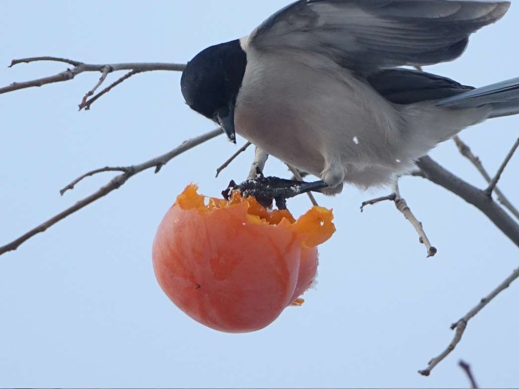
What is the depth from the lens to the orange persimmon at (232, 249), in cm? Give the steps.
Edge pixels: (155, 233), (334, 232)
True size across the view ≈ 9.6 cm
Size in the image = √((334 - 155)² + (233 - 232)²) = 179 px
Focal length ≈ 12350 px
Distance = focal length · true size / size in the image = 12350 · 9.6 / 179 = 662.3 cm
